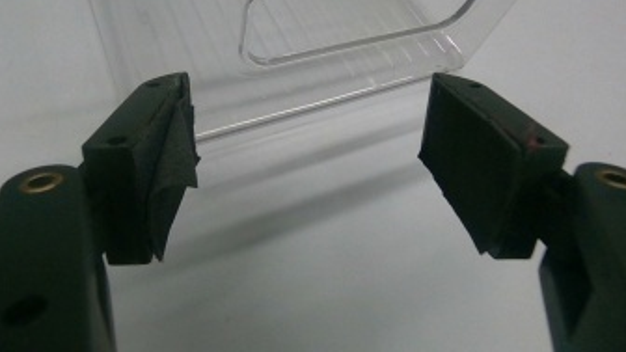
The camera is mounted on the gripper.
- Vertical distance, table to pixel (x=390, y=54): 0.0 cm
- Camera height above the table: 12.8 cm
